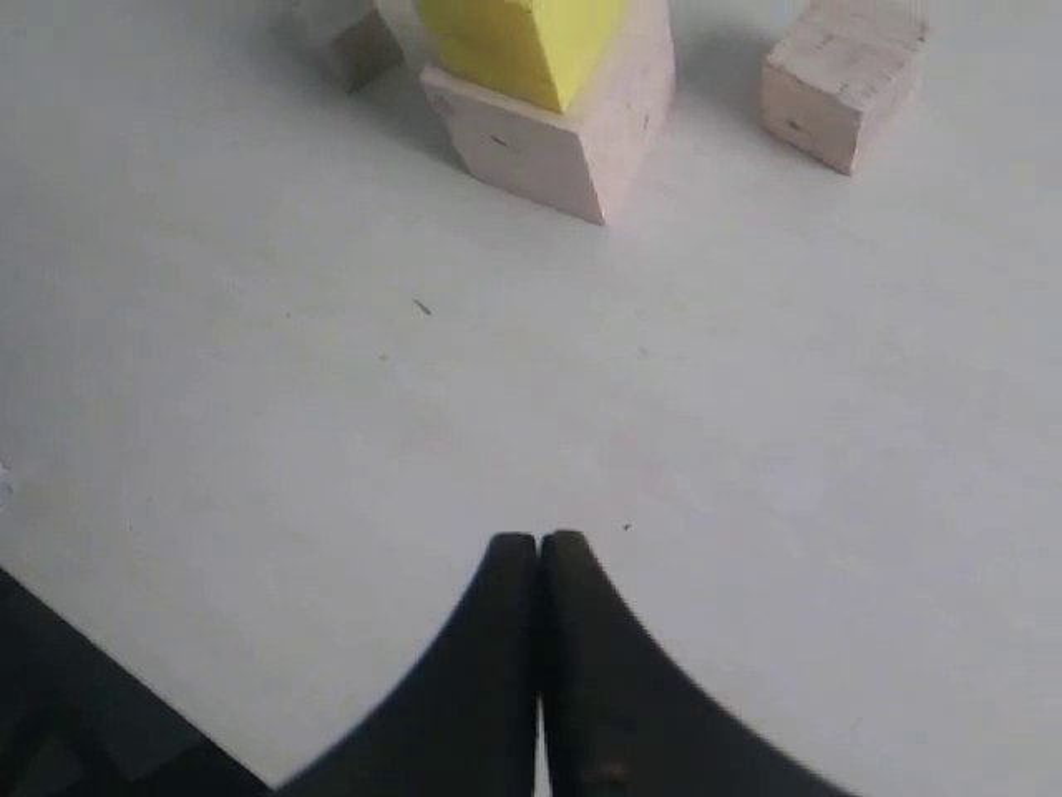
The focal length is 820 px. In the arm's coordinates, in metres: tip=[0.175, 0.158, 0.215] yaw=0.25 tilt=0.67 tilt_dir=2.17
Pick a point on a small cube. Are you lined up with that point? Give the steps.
Small cube: at (843, 83)
Where the gripper would land if lowered vertically: (669, 597)
Error right in the picture ≈ 0.080 m
Error up in the picture ≈ 0.206 m
Picture right, in the arm's axes = (cos(yaw), sin(yaw)) = (cos(0.25), sin(0.25)) = (0.969, 0.247)
Picture up, in the arm's axes = (-sin(yaw), cos(yaw)) = (-0.247, 0.969)
Move = error right × picture right + error up × picture up = 0.080 × (0.969, 0.247) + 0.206 × (-0.247, 0.969) = (0.027, 0.219) m
Goal = tip + move = (0.175, 0.158) + (0.027, 0.219) = (0.202, 0.377) m
Length of the move = √(0.027² + 0.219²) = 0.221 m
Lined up (within 0.02 m)? 0.221 ≥ 0.02, so no
